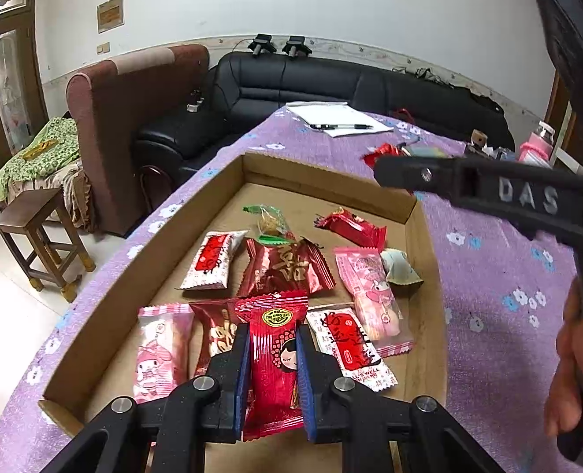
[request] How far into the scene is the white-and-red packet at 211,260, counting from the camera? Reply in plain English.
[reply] Its depth is about 7.6 in.
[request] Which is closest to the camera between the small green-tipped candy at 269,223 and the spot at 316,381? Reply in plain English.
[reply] The spot at 316,381 is closest.
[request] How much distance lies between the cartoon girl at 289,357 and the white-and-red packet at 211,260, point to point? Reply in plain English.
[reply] That's roughly 4.4 in.
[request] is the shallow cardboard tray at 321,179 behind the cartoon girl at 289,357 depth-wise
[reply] yes
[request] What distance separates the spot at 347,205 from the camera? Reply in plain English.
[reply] Around 11.6 in.
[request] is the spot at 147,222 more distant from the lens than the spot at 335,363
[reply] yes
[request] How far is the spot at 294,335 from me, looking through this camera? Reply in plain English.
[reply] 4.3 in from the camera.
